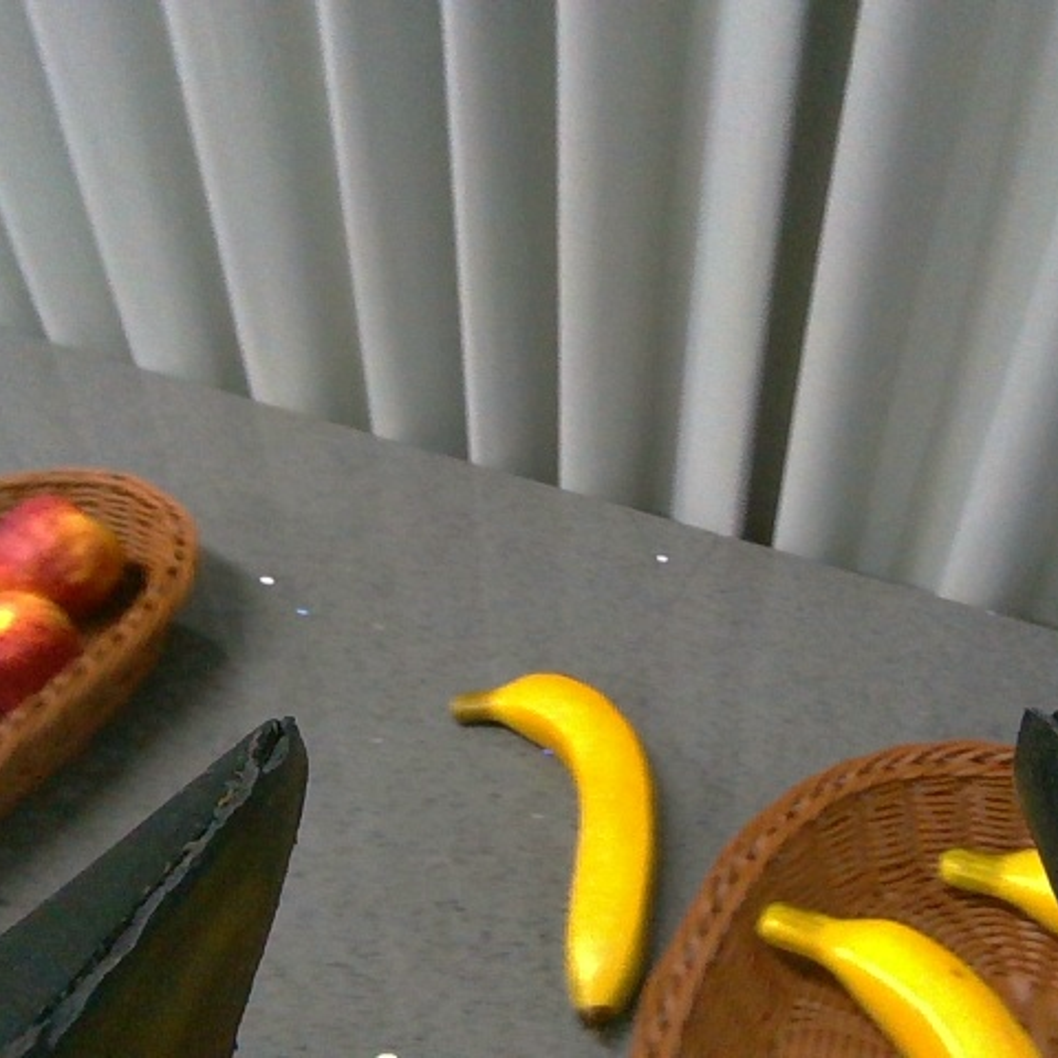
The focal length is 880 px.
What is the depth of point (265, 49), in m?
0.623
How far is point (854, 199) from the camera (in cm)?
48.5
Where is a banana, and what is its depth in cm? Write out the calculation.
Position in the image: (918, 990)
Edge pixels: (872, 1017), (935, 941)
Size in the image = sqrt((935 - 872)^2 + (1017 - 941)^2) = 99 px
True size ≈ 3.7 cm
Depth = focal length * true size / size in the image = 880 * 3.7 / 99 = 32.9 cm
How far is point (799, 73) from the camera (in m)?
0.466
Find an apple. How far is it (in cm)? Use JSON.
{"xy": [1, 644], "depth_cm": 42.7}
